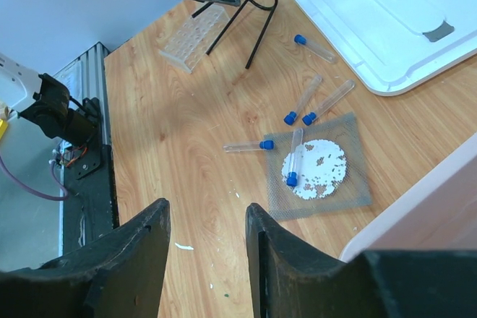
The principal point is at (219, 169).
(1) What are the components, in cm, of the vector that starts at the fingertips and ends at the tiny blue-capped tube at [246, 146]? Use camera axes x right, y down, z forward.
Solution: (4.6, -5.2, 30.9)
